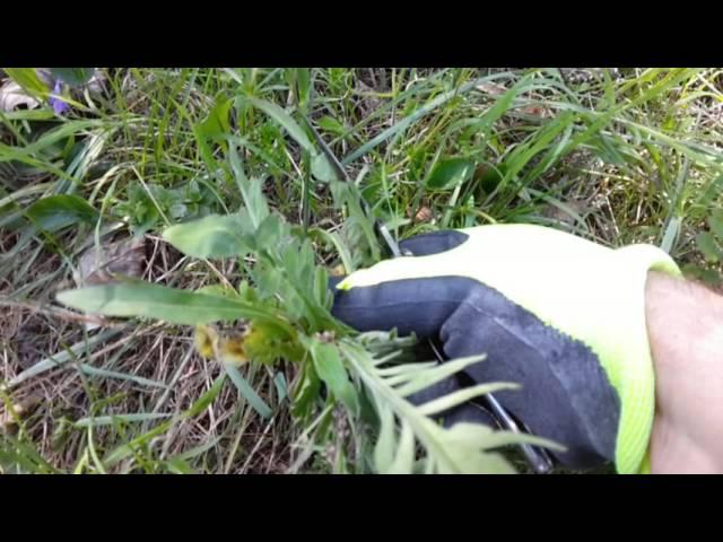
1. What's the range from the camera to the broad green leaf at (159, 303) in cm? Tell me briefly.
Approximately 38.7 cm.
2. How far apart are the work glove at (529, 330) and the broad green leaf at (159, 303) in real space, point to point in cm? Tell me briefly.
I'd say 15.1 cm.
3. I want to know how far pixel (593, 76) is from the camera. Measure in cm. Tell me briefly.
Approximately 56.0 cm.
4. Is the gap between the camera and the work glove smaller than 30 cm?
no
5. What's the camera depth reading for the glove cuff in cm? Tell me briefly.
Looks like 42.1 cm.
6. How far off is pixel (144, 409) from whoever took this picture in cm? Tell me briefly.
Close to 50.6 cm.
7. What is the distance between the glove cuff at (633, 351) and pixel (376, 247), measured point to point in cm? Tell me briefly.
Estimated: 12.8 cm.
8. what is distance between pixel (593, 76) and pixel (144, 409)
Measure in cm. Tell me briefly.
They're about 29.5 cm apart.
